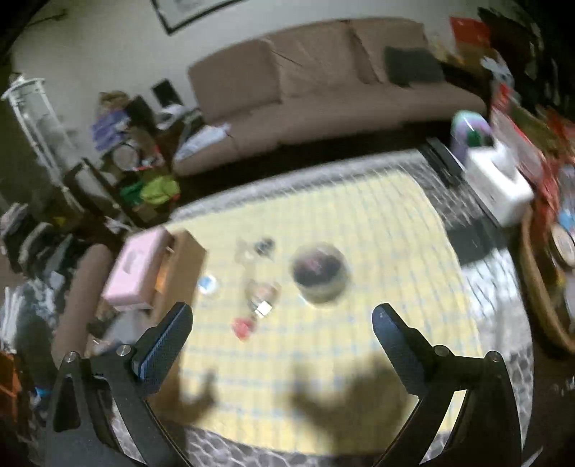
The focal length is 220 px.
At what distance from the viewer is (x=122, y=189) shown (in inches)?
57.84

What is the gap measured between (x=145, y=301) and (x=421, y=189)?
24.03 inches

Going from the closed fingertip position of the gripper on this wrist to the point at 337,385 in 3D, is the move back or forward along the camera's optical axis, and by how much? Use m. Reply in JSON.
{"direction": "forward", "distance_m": 0.125}

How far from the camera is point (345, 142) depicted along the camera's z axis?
958 millimetres

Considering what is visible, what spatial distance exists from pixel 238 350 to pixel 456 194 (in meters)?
0.558

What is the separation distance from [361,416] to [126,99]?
93.11 inches

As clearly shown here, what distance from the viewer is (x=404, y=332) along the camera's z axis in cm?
7.6

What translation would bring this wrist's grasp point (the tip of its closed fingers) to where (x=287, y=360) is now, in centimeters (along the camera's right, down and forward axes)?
(0.7, 14.9, 17.2)

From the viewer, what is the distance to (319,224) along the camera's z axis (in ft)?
1.508

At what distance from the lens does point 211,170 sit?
1.097 meters

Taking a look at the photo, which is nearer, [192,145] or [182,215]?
[182,215]

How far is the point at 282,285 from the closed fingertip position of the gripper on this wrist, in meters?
0.269

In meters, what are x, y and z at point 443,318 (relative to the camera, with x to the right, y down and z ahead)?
(0.243, 0.120, 0.253)

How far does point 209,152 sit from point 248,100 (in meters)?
0.583

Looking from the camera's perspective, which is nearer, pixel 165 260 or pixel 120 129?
pixel 165 260

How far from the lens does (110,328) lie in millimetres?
320

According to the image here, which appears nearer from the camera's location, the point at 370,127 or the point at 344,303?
the point at 344,303

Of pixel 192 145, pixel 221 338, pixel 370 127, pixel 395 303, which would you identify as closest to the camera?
pixel 395 303

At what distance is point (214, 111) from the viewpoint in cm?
136.0

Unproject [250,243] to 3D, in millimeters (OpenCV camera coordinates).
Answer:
(-69, 9, 484)

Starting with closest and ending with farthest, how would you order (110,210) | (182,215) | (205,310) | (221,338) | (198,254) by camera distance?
(221,338) < (205,310) < (198,254) < (182,215) < (110,210)

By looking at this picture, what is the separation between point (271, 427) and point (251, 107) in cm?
160.9

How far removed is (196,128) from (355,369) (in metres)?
1.604

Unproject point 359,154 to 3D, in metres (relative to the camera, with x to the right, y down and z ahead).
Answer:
(0.381, -0.419, 0.993)

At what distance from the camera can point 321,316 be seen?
13.11 inches

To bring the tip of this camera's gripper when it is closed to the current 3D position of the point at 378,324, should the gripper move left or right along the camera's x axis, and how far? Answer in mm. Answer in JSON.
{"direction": "right", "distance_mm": 48}

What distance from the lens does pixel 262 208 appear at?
0.552m
